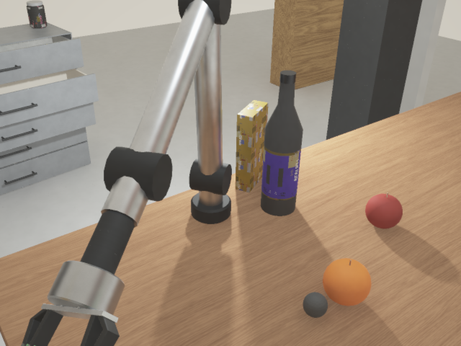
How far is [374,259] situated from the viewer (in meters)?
0.90

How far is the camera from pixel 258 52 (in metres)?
4.64

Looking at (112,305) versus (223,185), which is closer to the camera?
(112,305)

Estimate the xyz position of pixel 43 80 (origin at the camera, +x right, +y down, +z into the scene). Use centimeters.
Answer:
(-94.7, -46.9, 243.2)

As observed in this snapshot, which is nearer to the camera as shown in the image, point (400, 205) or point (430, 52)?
point (400, 205)

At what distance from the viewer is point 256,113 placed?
102.1cm

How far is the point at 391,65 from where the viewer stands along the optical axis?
2.15m

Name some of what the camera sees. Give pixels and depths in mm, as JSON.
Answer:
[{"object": "bottle", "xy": [282, 152], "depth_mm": 942}, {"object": "box", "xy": [250, 145], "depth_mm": 1036}]

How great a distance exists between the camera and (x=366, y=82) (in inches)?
84.95

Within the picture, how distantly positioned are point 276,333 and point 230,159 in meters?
2.05

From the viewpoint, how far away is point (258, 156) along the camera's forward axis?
109.8 cm

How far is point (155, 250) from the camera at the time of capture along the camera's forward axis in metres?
0.91

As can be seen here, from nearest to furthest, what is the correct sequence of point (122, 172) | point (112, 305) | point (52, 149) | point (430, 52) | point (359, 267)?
point (112, 305) → point (122, 172) → point (359, 267) → point (52, 149) → point (430, 52)

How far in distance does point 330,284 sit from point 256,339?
0.15 metres

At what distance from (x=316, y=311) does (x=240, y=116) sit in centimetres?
44.1

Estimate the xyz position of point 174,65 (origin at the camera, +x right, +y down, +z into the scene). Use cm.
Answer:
(-8.2, -15.7, 70.1)

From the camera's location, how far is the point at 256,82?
391.1 centimetres

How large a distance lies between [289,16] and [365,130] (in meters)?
2.34
